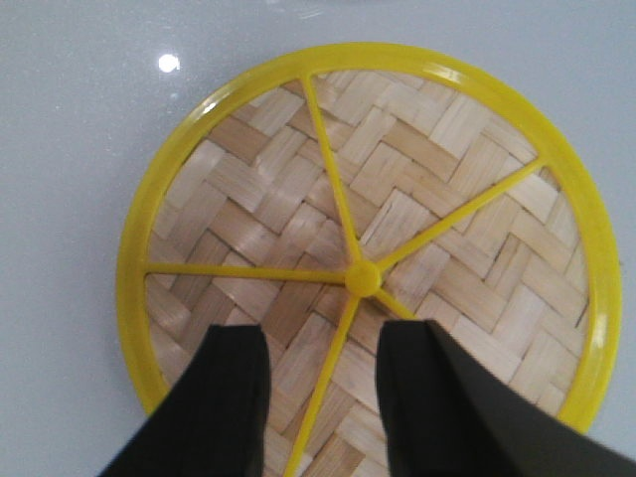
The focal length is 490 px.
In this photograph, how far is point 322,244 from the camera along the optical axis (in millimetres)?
199

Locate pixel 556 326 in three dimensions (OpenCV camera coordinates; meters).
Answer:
(0.100, 0.041, 0.204)

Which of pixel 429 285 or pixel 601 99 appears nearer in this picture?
pixel 429 285

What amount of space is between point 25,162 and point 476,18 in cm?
23.9

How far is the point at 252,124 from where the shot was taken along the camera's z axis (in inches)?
8.67

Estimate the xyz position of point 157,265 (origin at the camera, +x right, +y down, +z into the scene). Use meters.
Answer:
(-0.069, 0.017, 0.216)

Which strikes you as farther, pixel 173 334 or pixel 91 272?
pixel 91 272

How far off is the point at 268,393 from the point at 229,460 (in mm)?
37

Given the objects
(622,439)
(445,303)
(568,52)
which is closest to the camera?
(445,303)

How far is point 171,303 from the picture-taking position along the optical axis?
0.696 ft

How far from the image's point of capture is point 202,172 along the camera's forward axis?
0.718 ft

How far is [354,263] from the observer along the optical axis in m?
0.19

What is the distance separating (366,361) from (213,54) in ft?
0.56

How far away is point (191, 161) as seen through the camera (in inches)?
8.73

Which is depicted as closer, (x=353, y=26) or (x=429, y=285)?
(x=429, y=285)

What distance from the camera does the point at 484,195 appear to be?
0.670 feet

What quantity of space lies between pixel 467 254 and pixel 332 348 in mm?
67

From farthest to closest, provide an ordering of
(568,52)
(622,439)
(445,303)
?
(568,52) → (622,439) → (445,303)

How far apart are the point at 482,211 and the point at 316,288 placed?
0.250ft

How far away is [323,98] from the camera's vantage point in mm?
219

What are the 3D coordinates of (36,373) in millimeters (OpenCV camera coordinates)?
(-133, 70, 235)

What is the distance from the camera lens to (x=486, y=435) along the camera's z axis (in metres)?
0.07

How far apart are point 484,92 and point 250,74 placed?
10.7 centimetres
